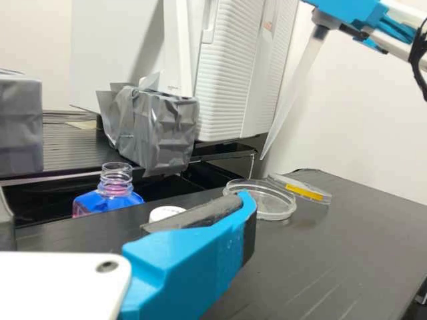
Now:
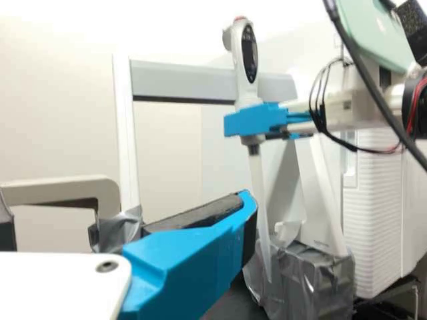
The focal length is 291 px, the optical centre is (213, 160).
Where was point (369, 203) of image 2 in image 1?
[220, 59]
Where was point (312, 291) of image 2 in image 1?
[155, 120]
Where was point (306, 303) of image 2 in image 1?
[150, 132]
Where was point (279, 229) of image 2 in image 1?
[142, 82]
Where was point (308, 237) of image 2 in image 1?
[163, 84]
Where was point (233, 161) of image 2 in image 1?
[106, 15]
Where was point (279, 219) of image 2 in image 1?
[143, 74]
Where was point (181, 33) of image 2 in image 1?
out of view
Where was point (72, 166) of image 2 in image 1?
out of view
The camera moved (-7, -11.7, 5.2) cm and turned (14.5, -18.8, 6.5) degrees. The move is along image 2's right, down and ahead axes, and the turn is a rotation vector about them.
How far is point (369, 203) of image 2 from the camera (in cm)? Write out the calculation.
In image 1: (220, 59)
Lens distortion: small
With the camera's turn undone = (220, 59) rotated by (-14.5, 18.8, -6.5) degrees = (309, 128)
Shift in y = 128 − 203 = -75 px
Pixels from centre = 128 − 160 = -32 px
Depth = (focal length × move down − pixels from centre × move ahead) / shift = (291 × (-11.7) − (-32) × 5.2) / (-75) = (-3404.7 − (-166.4)) / (-75) = -3238.3 / (-75) = 43.2 cm
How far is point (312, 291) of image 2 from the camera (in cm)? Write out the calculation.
In image 1: (155, 120)
Lens distortion: small
With the camera's turn undone = (155, 120) rotated by (-14.5, 18.8, -6.5) degrees = (252, 196)
Shift in y = 196 − 291 = -95 px
Pixels from centre = 196 − 160 = 36 px
Depth = (focal length × move down − pixels from centre × move ahead) / shift = (291 × (-11.7) − 36 × 5.2) / (-95) = (-3404.7 − 187.2) / (-95) = -3591.9 / (-95) = 37.8 cm
